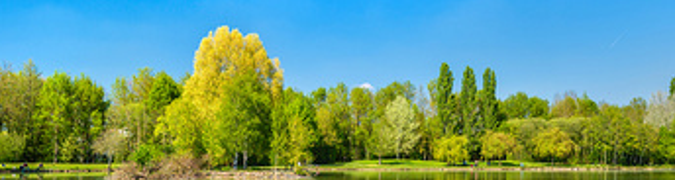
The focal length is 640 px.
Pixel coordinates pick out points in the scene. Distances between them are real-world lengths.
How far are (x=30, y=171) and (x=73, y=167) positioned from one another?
3.77m

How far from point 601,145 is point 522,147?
25.0 feet

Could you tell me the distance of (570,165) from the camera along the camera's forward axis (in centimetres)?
6060

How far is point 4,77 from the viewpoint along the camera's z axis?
52797mm

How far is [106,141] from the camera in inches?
1792

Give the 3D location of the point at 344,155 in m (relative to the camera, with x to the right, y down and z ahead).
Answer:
(0.87, 6.33, 61.11)

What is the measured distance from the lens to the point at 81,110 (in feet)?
176

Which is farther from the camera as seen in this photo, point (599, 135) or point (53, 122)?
point (599, 135)

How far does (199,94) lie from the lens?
42322 mm

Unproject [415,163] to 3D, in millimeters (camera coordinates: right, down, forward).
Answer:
(7488, 6961, 59495)

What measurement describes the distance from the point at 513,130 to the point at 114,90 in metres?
38.3

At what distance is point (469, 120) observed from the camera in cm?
5944

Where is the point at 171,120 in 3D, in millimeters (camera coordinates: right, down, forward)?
(-10164, 1969, 41320)

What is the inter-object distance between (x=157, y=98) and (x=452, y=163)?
26.7m

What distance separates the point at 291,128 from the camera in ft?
140

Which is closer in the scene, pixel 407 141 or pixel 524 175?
pixel 524 175

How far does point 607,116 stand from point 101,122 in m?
46.8

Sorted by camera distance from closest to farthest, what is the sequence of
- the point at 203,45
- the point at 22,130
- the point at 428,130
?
the point at 203,45
the point at 22,130
the point at 428,130

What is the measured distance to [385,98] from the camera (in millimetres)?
68781

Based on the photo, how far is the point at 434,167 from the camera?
184ft

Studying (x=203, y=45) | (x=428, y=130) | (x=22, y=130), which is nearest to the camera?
(x=203, y=45)

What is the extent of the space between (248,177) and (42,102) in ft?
74.3

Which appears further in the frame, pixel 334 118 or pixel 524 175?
pixel 334 118
